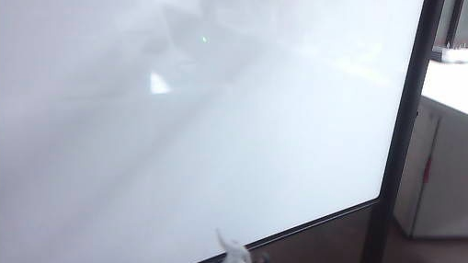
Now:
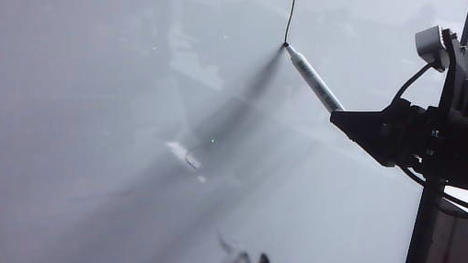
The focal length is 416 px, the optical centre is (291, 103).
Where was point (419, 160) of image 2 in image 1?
moved
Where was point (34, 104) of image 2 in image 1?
out of view
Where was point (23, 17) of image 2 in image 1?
out of view
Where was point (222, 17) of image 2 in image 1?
out of view
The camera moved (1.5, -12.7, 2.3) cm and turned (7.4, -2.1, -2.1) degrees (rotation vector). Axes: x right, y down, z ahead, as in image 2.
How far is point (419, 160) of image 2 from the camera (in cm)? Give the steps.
In image 1: it moved, so can't triangulate
Depth by eye ≈ 35.0 cm
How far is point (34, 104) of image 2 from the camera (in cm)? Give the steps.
In image 1: out of view, so can't triangulate
Depth by eye ≈ 34.7 cm
